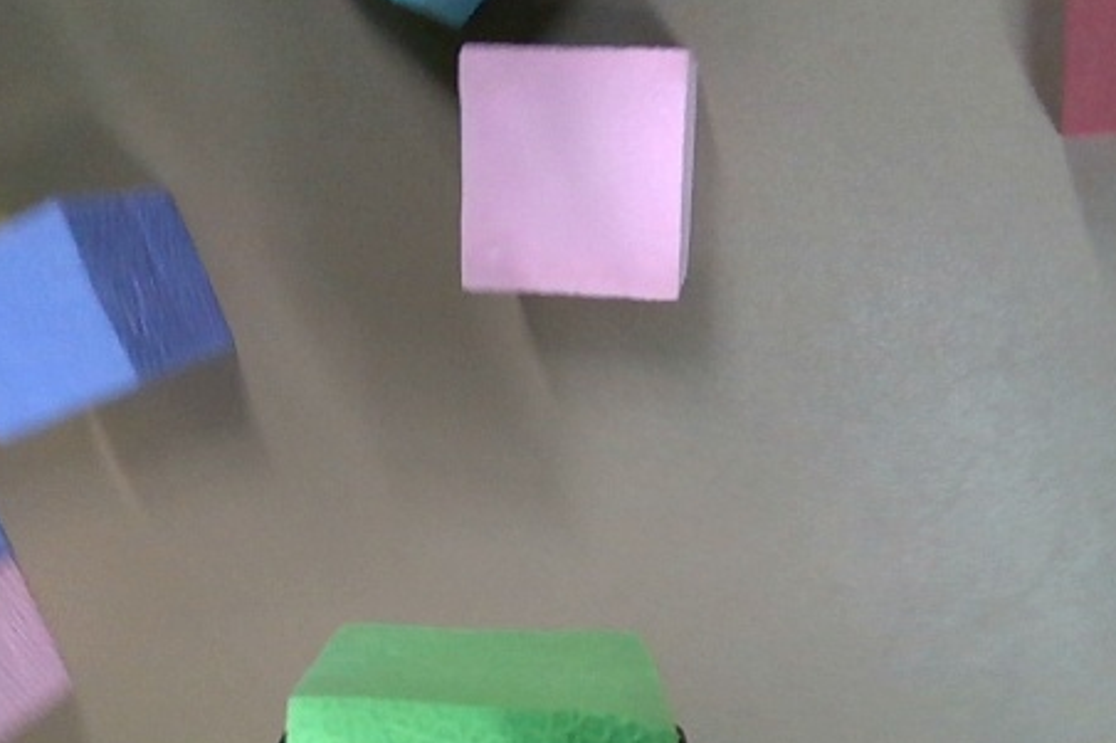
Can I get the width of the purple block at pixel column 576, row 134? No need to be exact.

approximately 6cm

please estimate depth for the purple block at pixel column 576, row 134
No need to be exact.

approximately 25cm

